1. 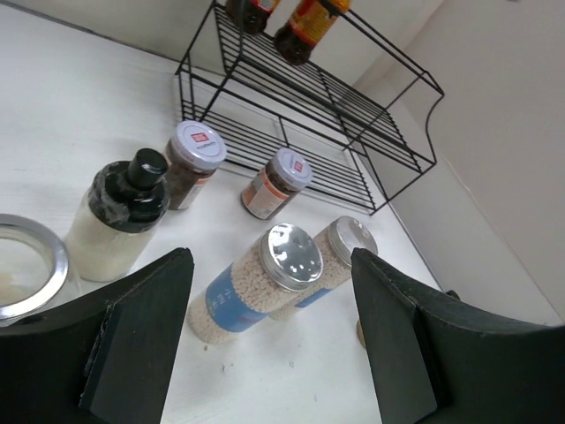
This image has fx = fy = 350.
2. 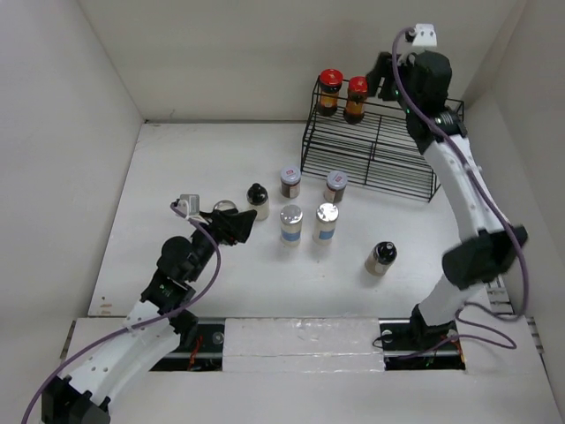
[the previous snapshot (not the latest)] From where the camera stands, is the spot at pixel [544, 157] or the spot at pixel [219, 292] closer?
The spot at pixel [219, 292].
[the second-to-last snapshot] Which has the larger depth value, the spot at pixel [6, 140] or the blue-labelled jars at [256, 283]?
I think the spot at pixel [6, 140].
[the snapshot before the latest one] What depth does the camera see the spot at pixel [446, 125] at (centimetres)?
Its depth is about 80.9 centimeters.
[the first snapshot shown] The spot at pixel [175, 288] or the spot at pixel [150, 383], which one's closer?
The closer one is the spot at pixel [150, 383].
